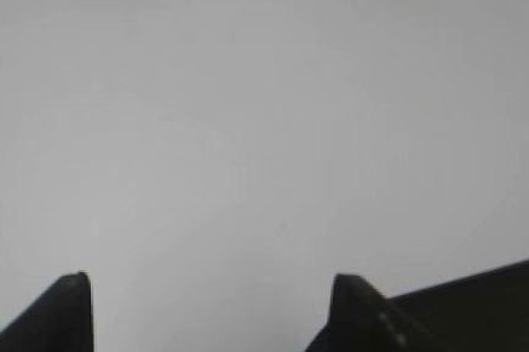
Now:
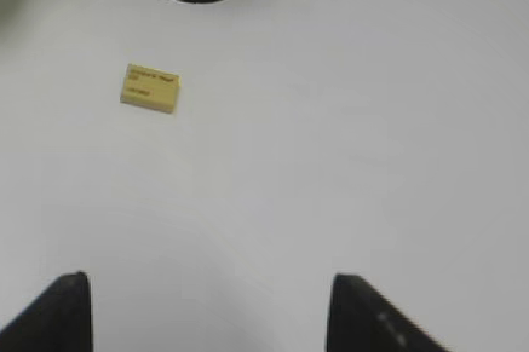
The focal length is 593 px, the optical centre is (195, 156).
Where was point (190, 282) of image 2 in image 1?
[321, 33]
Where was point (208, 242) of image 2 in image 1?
[339, 10]
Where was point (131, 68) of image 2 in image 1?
out of view
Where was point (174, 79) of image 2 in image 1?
out of view
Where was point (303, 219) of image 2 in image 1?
[420, 7]
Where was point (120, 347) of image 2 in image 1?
[261, 63]
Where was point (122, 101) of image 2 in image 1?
out of view
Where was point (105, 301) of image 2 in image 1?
[254, 34]
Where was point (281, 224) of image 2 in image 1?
[401, 8]
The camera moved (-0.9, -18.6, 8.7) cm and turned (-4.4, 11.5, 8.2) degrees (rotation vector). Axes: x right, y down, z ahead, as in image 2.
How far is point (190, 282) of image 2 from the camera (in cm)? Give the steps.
In image 1: (321, 33)
Lens distortion: small
Without the rotation = (321, 33) rotated by (4.4, -11.5, -8.2) degrees = (180, -21)
Parallax in y = -21 - 282 = -303 px
Pixels from centre = -21 - 156 = -177 px
Depth = (focal length * move down - pixels from centre * move ahead) / parallax = (593 * (-18.6) - (-177) * 8.7) / (-303) = (-11029.8 - (-1539.9)) / (-303) = -9489.9 / (-303) = 31.3 cm
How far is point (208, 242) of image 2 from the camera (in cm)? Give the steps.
In image 1: (339, 10)
Lens distortion: small
Without the rotation = (339, 10) rotated by (4.4, -11.5, -8.2) degrees = (194, -46)
Parallax in y = -46 - 242 = -288 px
Pixels from centre = -46 - 156 = -202 px
Depth = (focal length * move down - pixels from centre * move ahead) / parallax = (593 * (-18.6) - (-202) * 8.7) / (-288) = (-11029.8 - (-1757.4)) / (-288) = -9272.4 / (-288) = 32.2 cm
